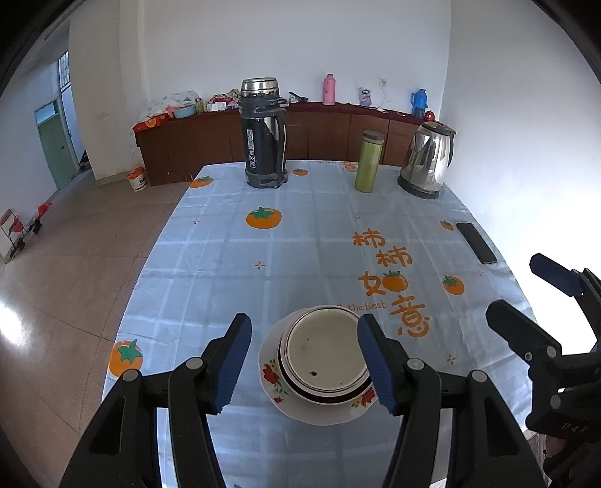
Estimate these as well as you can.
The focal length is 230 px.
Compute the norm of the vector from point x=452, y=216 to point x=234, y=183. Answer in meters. 0.710 m
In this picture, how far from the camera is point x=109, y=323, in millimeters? 1136 mm
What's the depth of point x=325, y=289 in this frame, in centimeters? 42.4 cm
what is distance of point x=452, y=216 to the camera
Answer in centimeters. 61.4 cm
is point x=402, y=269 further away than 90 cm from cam No
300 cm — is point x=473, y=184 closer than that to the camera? Yes
